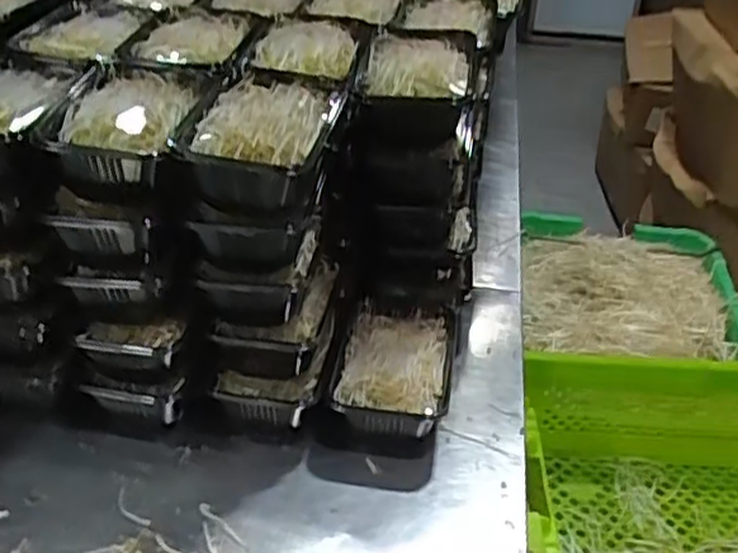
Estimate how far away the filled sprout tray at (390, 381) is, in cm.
85.9
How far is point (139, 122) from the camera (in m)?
0.715
